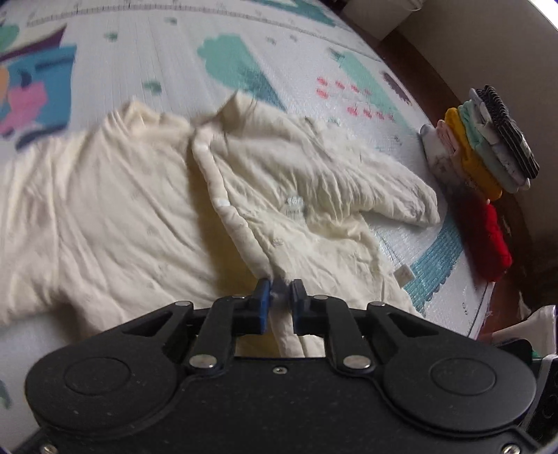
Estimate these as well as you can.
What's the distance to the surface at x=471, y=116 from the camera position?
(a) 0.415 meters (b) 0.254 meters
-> a
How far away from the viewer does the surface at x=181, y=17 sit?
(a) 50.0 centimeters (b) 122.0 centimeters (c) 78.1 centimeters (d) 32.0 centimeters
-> d
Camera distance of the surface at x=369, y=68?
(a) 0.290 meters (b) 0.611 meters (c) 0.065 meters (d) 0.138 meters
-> b
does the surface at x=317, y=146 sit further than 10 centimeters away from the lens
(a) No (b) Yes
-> b
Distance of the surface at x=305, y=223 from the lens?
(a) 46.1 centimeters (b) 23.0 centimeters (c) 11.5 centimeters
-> b
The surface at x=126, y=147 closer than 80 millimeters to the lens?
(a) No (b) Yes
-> a
